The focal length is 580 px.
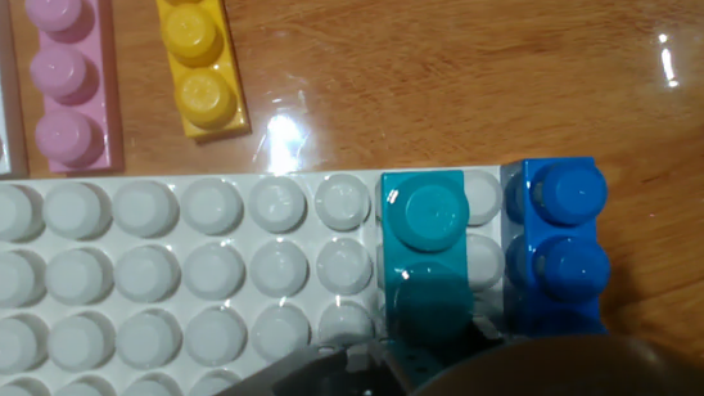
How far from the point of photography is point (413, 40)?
0.32 meters

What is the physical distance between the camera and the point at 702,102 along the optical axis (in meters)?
0.32

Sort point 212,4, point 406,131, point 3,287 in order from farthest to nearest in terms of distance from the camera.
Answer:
1. point 406,131
2. point 212,4
3. point 3,287

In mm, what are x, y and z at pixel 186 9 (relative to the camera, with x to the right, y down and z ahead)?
(-79, -90, 277)

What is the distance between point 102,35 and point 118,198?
0.297 ft

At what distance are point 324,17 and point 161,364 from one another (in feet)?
0.65

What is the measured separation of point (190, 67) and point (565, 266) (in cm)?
19.9

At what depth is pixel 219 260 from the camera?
279 mm

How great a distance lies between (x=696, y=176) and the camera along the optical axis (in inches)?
12.62

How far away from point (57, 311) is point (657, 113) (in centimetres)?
32.8

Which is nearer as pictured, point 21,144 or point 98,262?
point 98,262

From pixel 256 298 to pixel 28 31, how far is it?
190mm

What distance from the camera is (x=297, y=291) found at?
283mm

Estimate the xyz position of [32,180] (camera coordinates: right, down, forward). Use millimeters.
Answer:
(-157, -9, 284)

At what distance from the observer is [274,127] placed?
0.31 m

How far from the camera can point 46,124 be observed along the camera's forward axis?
272mm

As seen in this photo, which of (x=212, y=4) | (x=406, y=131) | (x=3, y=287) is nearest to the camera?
(x=3, y=287)

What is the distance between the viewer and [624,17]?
32.4 cm

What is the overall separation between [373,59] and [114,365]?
0.20 m

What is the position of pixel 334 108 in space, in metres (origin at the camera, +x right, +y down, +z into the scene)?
(-0.009, -0.048, 0.315)

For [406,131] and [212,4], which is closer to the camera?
[212,4]

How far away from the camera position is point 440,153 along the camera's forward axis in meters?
0.32

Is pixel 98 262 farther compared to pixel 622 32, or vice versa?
pixel 622 32
